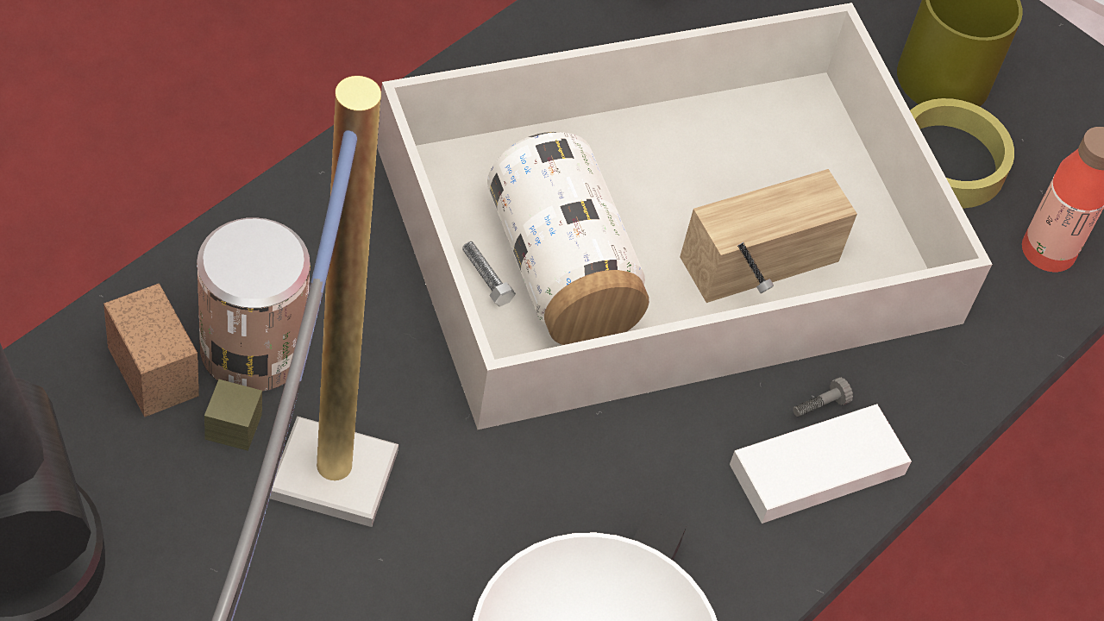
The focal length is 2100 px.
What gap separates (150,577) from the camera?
4.474 ft

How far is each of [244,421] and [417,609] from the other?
6.79 inches

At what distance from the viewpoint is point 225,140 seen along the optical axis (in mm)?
2745

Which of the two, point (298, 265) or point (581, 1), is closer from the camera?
point (298, 265)

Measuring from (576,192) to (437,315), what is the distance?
13.4 centimetres

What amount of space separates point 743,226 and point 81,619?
53.7cm

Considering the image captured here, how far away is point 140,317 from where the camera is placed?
1.413 m

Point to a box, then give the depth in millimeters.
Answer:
[152,349], 1399 millimeters

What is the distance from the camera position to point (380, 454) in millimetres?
1420

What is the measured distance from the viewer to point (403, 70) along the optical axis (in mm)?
2851

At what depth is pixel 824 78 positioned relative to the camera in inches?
66.29

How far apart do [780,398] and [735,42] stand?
293mm

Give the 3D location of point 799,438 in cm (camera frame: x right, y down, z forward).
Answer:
(17.2, 8.9, 146.1)

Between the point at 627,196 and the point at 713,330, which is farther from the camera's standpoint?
the point at 627,196

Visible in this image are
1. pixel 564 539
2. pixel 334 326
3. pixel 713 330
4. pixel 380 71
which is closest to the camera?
pixel 334 326

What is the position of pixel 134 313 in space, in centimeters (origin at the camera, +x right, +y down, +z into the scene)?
(-28.2, 0.2, 141.4)

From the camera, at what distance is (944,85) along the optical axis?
1656 mm

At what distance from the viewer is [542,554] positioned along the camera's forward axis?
135.3 cm
